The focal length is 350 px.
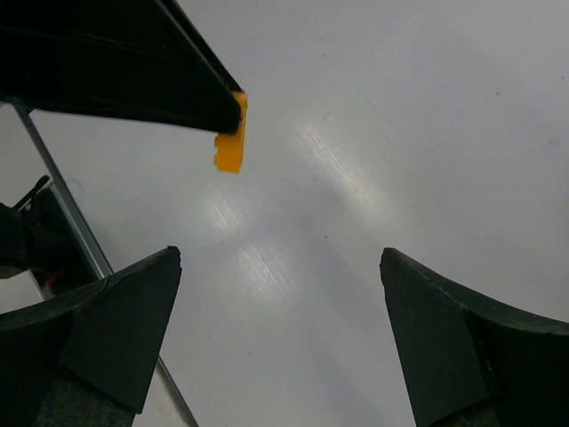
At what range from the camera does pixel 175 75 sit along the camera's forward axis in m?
0.13

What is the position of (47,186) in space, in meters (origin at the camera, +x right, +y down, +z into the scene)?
(-0.396, -0.041, 0.561)

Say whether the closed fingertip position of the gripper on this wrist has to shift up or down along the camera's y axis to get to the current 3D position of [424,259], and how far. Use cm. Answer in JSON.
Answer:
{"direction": "down", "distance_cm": 3.7}

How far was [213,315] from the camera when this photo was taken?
1.531 feet

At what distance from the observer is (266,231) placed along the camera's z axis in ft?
1.52

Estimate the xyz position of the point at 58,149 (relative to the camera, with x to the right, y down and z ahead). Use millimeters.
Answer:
(-393, -105, 582)

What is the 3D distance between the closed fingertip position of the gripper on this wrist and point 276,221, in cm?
31.4

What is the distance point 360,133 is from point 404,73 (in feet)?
0.32

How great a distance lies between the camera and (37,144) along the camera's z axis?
588 millimetres

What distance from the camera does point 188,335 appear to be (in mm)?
471

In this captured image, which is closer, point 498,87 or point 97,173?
point 498,87

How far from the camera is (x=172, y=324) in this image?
1.576 feet

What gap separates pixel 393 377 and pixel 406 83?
14.17 inches

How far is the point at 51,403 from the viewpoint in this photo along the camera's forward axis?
0.07m

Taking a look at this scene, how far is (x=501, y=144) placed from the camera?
407 millimetres

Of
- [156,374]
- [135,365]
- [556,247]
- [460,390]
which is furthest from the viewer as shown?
[156,374]

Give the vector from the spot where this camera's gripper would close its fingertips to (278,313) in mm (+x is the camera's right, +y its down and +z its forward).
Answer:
(-11, 111, 295)

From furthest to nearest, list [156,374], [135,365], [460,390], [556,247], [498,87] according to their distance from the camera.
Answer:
[156,374], [498,87], [556,247], [135,365], [460,390]

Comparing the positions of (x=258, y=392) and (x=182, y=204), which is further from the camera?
(x=182, y=204)

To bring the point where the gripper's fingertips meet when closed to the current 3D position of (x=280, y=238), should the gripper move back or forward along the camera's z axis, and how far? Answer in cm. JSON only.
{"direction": "forward", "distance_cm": 30.9}

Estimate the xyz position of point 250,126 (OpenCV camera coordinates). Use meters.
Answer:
(-0.058, -0.120, 0.494)

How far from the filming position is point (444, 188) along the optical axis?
416 mm

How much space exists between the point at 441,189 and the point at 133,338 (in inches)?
15.36

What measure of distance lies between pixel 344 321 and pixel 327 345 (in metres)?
0.04

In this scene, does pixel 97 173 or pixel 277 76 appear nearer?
pixel 277 76

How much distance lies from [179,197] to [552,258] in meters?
0.47

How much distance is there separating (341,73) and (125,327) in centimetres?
44.6
